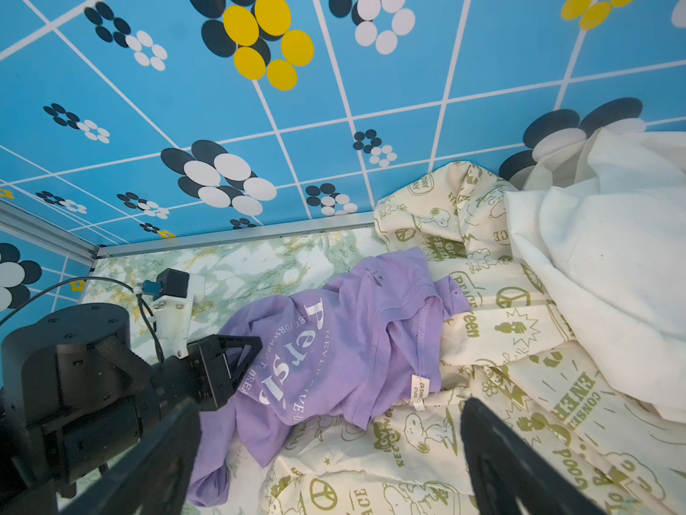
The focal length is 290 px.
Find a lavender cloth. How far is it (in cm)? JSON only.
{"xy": [349, 337], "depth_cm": 32.4}
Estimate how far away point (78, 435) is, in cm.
20.5
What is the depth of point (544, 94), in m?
0.309
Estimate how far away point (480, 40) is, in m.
0.269
